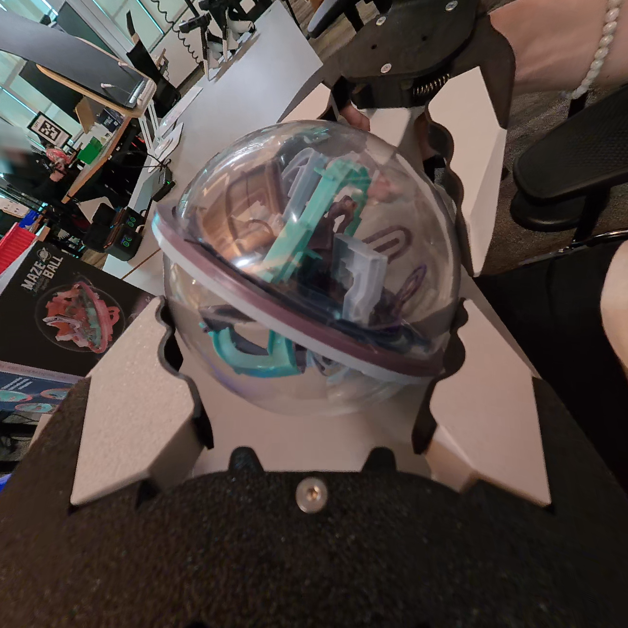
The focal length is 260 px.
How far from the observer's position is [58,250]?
14.01 inches

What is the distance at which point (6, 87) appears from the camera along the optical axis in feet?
16.23

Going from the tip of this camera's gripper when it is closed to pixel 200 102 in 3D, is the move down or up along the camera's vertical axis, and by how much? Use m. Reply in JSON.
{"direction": "up", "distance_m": 0.811}

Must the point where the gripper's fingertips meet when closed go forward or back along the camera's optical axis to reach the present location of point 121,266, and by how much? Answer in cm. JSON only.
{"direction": "forward", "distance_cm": 51.2}

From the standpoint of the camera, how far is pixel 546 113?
1.03 meters

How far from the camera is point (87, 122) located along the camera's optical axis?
8.540 feet

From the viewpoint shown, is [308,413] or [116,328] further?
[116,328]

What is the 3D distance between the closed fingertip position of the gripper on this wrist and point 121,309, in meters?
0.38

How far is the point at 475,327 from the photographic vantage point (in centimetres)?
10.1

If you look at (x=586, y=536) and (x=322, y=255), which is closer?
(x=586, y=536)

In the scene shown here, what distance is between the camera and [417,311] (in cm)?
10.0

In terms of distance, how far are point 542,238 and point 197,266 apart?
1.14 meters

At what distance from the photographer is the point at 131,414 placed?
6.9cm

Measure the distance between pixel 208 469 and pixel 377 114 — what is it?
0.32 metres

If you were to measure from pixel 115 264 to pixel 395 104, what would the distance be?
78.7 centimetres

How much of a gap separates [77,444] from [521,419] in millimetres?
110

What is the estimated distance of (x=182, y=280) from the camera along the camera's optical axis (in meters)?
0.10

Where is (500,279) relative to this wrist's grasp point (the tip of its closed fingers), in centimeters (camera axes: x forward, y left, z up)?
(12.0, -19.3, 2.1)

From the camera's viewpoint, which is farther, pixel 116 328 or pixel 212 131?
pixel 212 131

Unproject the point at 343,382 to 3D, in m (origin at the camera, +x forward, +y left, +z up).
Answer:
(0.102, -0.012, -0.027)

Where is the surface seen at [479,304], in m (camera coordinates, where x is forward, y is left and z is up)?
(0.184, -0.116, 0.007)

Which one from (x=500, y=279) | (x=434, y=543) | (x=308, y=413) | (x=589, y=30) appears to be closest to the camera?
(x=434, y=543)

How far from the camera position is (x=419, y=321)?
3.95 inches

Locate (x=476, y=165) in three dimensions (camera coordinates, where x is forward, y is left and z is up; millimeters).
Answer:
(116, -71, 65)

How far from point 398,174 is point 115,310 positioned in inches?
17.32

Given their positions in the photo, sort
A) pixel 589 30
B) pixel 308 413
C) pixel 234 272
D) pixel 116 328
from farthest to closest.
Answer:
1. pixel 116 328
2. pixel 589 30
3. pixel 308 413
4. pixel 234 272

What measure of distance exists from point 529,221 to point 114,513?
116.5 centimetres
